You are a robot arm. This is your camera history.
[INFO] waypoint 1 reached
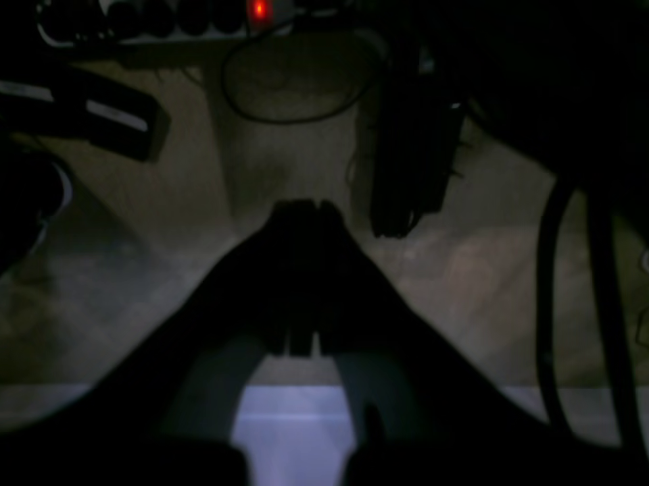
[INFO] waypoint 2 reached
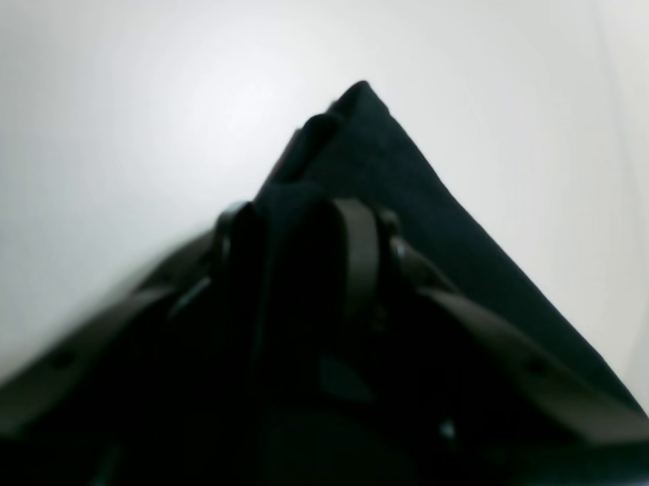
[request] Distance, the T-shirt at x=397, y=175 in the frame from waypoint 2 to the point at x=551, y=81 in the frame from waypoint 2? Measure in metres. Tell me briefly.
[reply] approx 0.160m
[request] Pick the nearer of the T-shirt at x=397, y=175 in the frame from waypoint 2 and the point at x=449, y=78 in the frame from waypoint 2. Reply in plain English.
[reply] Should be the T-shirt at x=397, y=175 in the frame from waypoint 2.
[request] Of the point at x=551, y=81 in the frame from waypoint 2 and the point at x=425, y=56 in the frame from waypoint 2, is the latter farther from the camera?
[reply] nope
